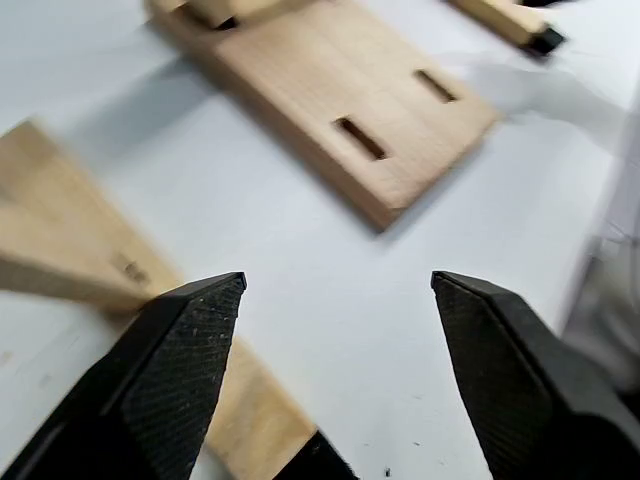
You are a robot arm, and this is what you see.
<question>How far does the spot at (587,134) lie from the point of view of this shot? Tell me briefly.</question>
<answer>The spot at (587,134) sits about 28.1 centimeters away.</answer>
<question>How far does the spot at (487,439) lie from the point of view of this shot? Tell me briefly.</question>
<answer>The spot at (487,439) sits about 6.6 centimeters away.</answer>
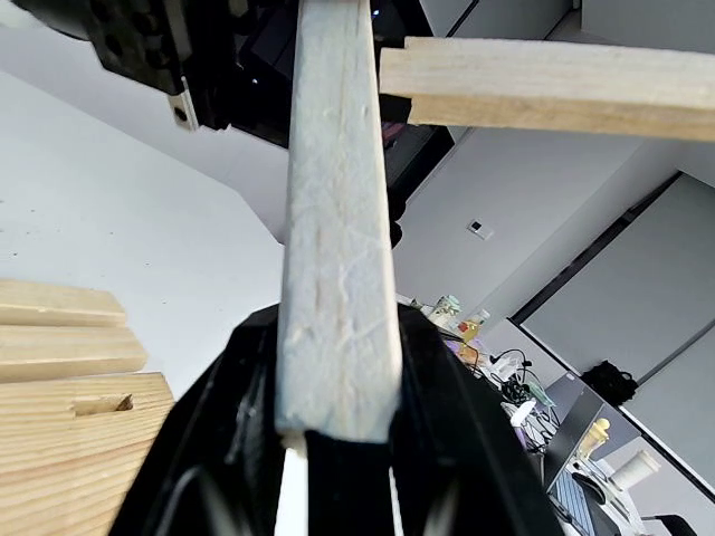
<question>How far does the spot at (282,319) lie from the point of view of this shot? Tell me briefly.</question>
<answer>The spot at (282,319) sits about 6.6 centimeters away.</answer>
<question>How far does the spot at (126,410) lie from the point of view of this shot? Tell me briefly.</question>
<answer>The spot at (126,410) sits about 23.5 centimeters away.</answer>
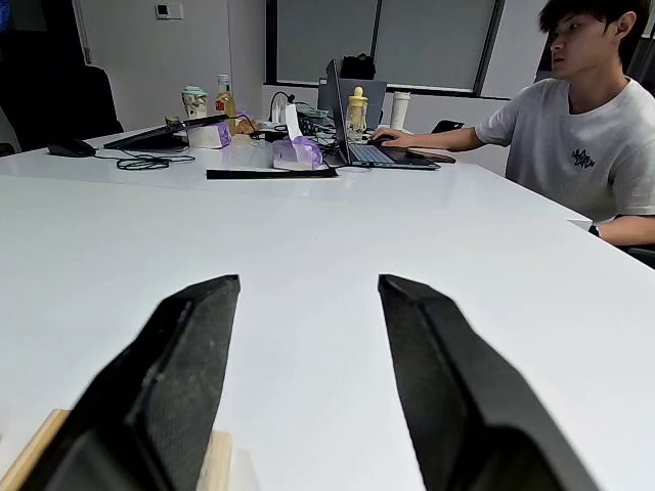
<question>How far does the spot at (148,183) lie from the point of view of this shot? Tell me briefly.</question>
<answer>The spot at (148,183) sits about 53.6 centimeters away.</answer>
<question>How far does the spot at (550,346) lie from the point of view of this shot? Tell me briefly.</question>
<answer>The spot at (550,346) sits about 23.6 centimeters away.</answer>
